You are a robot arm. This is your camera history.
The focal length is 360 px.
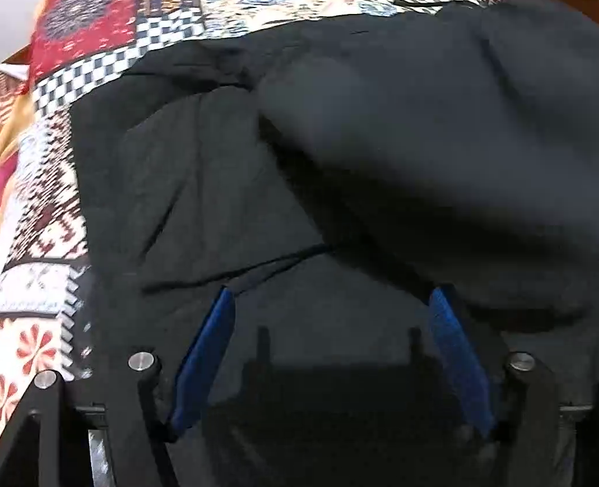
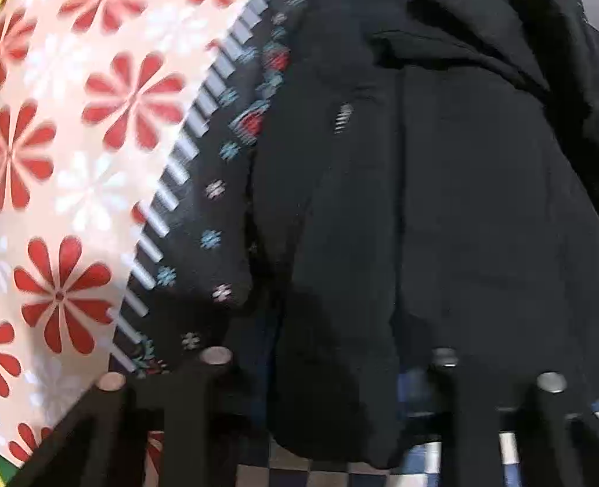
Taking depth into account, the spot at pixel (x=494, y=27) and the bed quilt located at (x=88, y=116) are 24.0 centimetres apart.
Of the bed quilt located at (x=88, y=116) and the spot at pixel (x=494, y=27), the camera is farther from the spot at pixel (x=494, y=27).
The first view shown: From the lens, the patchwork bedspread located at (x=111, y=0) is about 35.4 centimetres away.
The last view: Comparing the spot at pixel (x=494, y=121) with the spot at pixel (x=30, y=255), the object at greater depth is the spot at pixel (x=494, y=121).
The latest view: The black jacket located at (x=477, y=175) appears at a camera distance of 15.4 centimetres.
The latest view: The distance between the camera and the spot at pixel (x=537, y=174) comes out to 16.1 centimetres.
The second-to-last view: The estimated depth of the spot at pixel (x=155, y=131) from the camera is 24.3 centimetres.
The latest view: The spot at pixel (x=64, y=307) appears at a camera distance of 10.5 centimetres.
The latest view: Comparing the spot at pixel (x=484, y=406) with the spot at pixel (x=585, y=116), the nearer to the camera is the spot at pixel (x=484, y=406).
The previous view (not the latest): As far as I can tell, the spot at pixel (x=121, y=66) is 33.6 centimetres from the camera.
